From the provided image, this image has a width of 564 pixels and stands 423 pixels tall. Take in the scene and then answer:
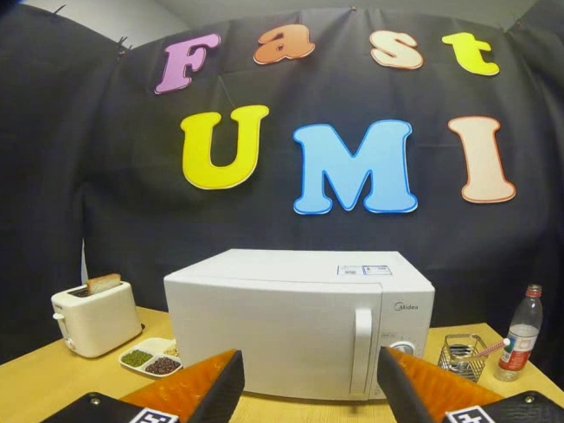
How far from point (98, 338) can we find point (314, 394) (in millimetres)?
486

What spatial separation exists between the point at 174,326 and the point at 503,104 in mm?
1040

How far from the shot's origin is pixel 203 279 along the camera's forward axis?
0.39 meters

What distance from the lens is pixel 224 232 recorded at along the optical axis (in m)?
0.87

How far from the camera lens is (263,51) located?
0.90 m

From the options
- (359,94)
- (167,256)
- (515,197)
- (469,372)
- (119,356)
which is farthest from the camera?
(167,256)

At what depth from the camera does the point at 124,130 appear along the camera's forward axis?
941mm

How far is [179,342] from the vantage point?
40.3cm

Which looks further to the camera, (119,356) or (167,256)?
(167,256)

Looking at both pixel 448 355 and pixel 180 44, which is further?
pixel 180 44

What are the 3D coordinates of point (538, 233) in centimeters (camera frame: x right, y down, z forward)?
(66.2, 4.1, 51.3)

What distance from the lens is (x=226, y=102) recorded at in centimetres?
91.2

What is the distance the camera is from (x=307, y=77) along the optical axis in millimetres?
840

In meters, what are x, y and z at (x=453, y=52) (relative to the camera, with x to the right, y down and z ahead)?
(0.544, -0.650, 0.681)

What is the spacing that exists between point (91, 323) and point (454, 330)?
86.5cm

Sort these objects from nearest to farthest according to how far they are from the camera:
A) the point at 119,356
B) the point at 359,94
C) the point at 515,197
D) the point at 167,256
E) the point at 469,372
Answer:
the point at 469,372
the point at 119,356
the point at 515,197
the point at 359,94
the point at 167,256

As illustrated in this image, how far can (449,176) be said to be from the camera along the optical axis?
0.66 meters

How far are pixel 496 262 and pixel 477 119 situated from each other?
464 millimetres

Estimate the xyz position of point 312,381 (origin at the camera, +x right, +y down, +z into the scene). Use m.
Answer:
(0.039, 0.291, 0.351)

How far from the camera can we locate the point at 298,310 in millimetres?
347

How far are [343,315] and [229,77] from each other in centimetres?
96.7

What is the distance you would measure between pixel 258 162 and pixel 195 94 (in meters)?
0.41

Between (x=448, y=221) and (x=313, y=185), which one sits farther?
(x=313, y=185)
